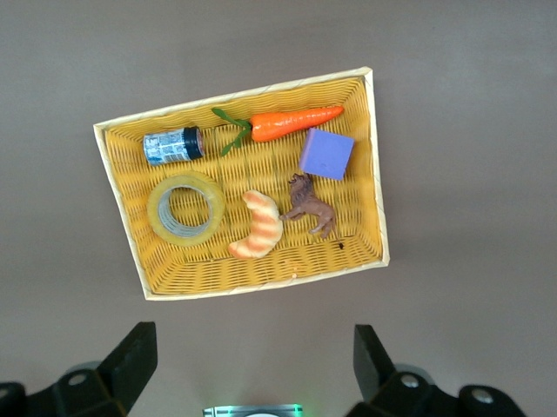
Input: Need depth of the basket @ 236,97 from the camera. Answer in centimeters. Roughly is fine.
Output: about 43 centimeters
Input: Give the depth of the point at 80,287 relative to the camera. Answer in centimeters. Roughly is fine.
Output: about 58 centimeters
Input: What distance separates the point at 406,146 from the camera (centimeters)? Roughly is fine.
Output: about 51 centimeters
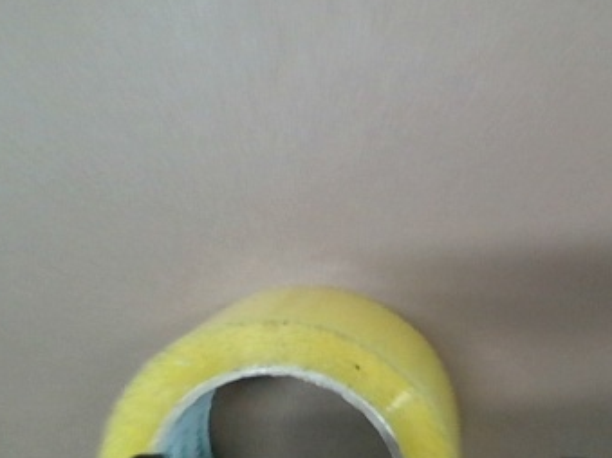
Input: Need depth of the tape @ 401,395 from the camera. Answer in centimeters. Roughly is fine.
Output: about 20 centimeters
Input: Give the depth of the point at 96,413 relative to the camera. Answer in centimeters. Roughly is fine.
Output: about 29 centimeters
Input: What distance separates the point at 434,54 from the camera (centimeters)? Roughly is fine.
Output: about 25 centimeters
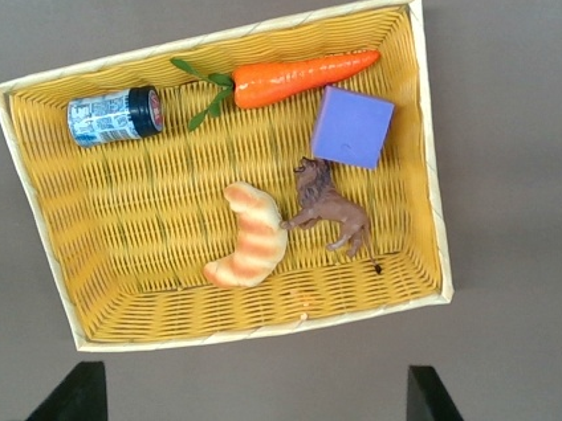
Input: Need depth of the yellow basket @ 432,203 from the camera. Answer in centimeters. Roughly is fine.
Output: about 45 centimeters
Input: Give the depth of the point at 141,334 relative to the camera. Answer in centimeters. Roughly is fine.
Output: about 52 centimeters
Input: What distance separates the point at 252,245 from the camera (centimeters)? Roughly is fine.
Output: about 51 centimeters
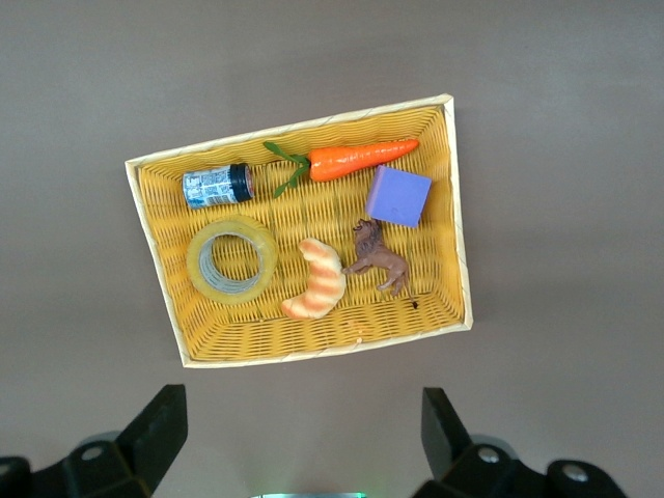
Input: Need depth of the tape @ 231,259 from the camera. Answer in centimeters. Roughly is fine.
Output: about 55 centimeters
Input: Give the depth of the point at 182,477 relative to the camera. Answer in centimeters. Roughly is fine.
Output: about 62 centimeters
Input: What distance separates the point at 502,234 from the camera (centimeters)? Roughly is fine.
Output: about 52 centimeters
